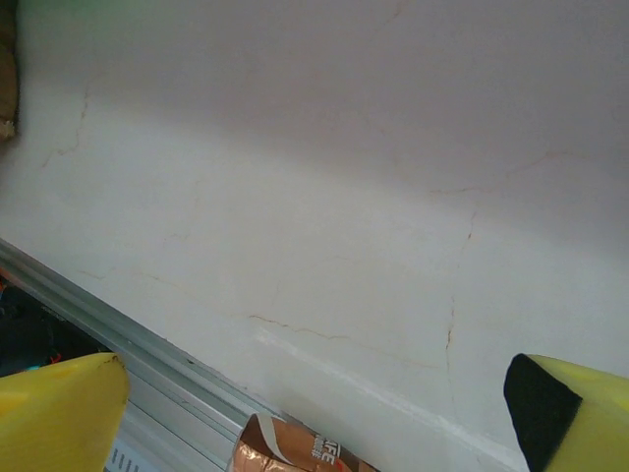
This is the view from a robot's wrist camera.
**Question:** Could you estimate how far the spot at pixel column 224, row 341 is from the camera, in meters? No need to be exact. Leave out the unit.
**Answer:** 0.36

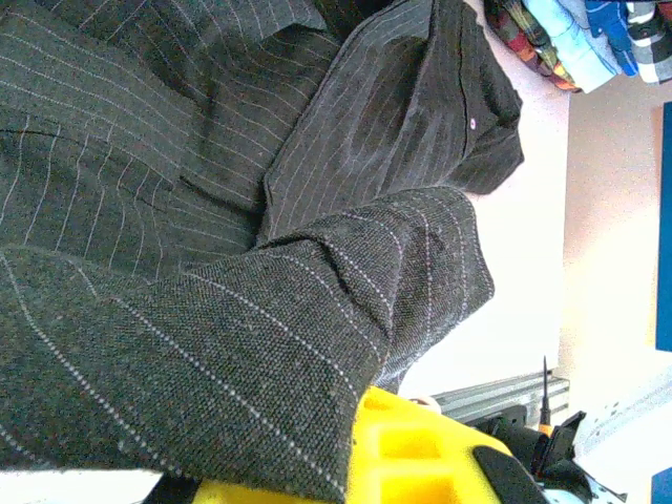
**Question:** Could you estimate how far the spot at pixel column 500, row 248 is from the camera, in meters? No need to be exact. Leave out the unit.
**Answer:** 0.53

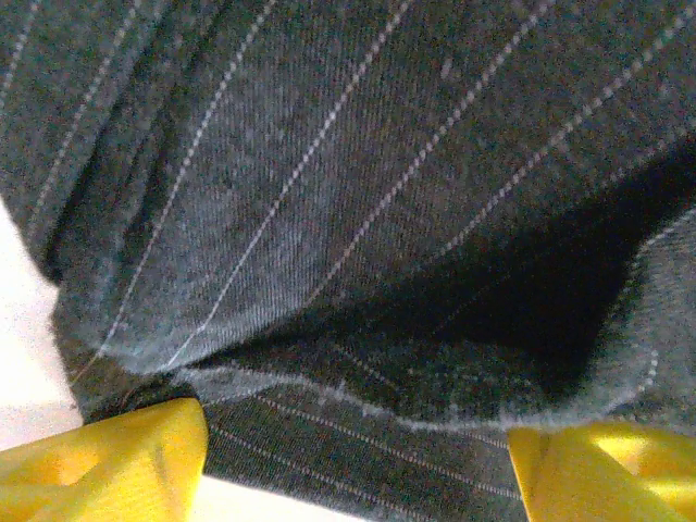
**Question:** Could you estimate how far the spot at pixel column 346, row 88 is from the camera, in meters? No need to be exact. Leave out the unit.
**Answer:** 0.07

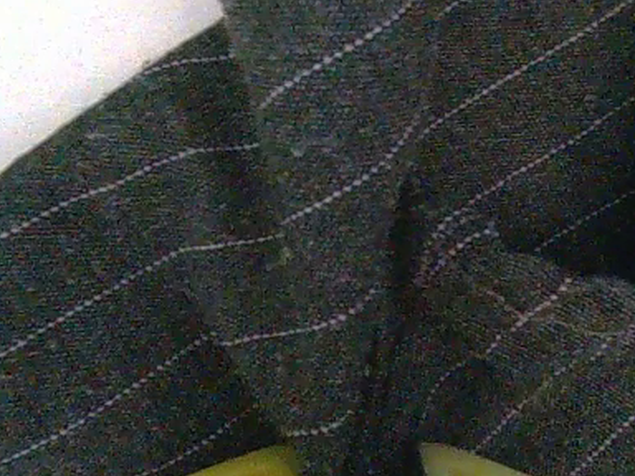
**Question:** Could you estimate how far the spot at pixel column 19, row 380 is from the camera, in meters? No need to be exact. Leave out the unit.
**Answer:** 0.09

